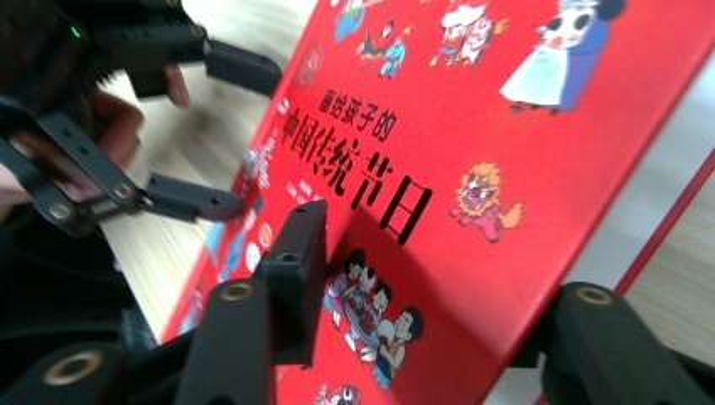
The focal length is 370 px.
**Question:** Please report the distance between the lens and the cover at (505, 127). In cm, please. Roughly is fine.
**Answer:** 7 centimetres.

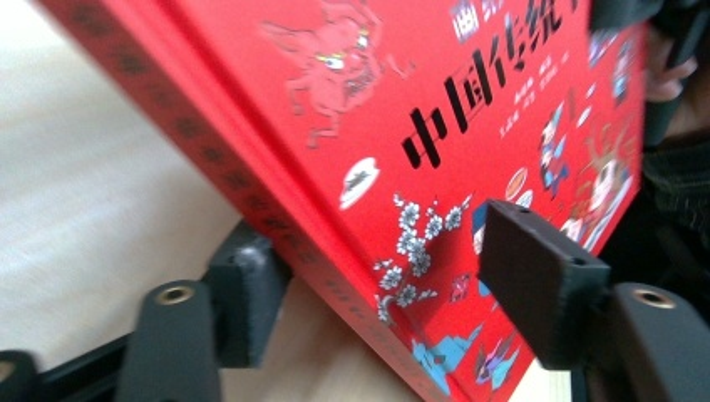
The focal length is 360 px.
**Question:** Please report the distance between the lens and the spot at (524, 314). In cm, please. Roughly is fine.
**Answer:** 8 centimetres.

